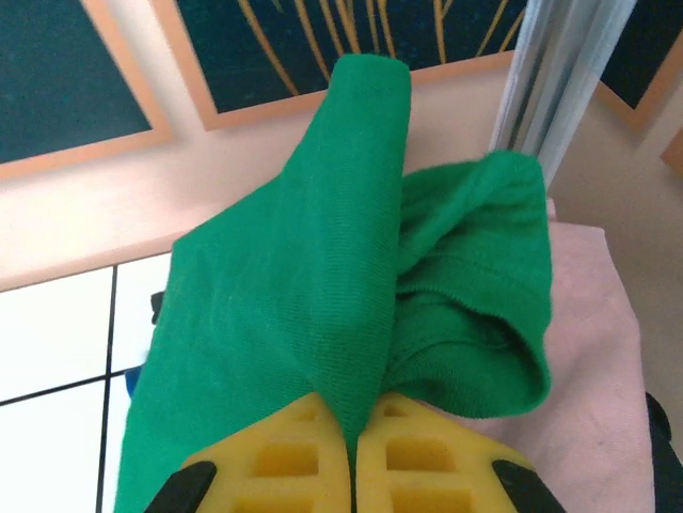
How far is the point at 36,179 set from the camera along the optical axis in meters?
0.278

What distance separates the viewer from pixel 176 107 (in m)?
0.264

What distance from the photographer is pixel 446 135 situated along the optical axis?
1.102ft

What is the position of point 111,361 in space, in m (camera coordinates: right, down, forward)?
(-0.168, 0.074, 0.306)

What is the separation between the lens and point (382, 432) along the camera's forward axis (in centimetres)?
7.2

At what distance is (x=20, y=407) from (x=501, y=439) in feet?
1.033

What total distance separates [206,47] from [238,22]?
0.076ft

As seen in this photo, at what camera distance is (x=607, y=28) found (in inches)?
9.84

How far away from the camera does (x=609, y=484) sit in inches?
6.70

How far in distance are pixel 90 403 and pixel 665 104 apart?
1.336 feet

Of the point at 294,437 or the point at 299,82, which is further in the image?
the point at 299,82

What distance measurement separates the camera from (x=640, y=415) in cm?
17.7

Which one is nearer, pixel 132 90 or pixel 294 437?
pixel 294 437

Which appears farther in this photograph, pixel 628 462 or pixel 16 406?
pixel 16 406

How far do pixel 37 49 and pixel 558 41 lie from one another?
11.97 inches

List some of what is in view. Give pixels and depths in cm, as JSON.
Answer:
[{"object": "pink t-shirt", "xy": [604, 358], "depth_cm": 18.7}]

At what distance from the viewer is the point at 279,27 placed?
0.241 meters

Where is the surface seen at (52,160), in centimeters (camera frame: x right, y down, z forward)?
(-18.7, -6.5, 27.1)
